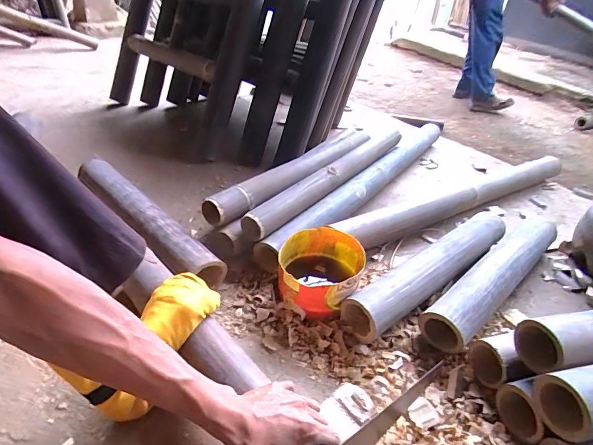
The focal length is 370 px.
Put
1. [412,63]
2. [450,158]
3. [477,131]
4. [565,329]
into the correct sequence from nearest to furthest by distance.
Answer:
[565,329], [450,158], [477,131], [412,63]

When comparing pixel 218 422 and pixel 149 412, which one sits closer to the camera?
pixel 218 422

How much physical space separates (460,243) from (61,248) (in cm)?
66.3

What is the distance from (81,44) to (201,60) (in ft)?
4.926

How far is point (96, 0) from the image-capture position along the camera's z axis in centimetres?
232.1

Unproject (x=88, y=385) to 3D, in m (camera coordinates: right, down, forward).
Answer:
(-0.230, 0.179, 0.411)

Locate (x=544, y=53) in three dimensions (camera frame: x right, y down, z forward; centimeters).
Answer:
(135.4, -92.0, 203.7)

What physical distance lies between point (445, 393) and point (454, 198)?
47.5 cm

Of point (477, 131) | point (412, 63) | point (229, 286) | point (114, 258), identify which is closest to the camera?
point (114, 258)

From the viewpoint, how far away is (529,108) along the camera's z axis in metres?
1.929

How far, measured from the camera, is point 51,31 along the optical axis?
202.4cm

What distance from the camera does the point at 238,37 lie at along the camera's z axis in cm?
112.9

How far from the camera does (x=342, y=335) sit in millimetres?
604

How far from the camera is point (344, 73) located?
106.6 centimetres

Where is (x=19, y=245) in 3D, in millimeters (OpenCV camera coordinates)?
(-214, 18, 288)

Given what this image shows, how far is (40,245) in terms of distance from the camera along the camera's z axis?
0.305 m

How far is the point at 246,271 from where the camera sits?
735 millimetres

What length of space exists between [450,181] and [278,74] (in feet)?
1.929

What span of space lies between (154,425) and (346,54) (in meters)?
0.964

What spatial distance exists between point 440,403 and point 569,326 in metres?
0.204

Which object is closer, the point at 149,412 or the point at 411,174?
the point at 149,412

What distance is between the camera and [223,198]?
2.425 feet

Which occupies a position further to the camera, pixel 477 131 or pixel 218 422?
pixel 477 131
